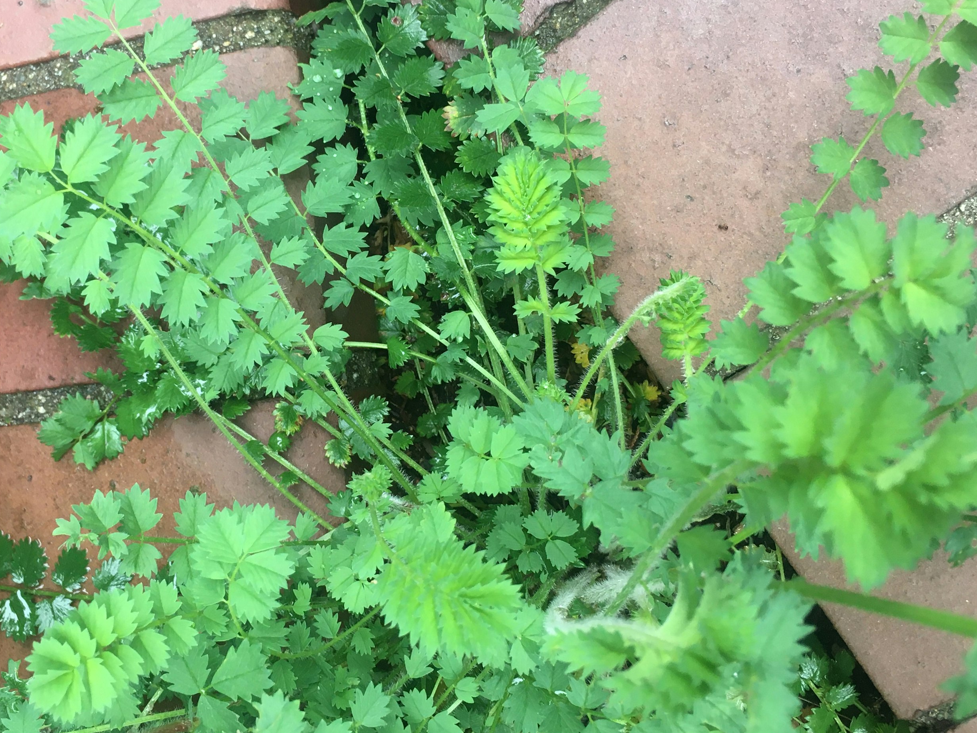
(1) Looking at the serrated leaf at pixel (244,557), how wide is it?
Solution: around 3.8 centimeters
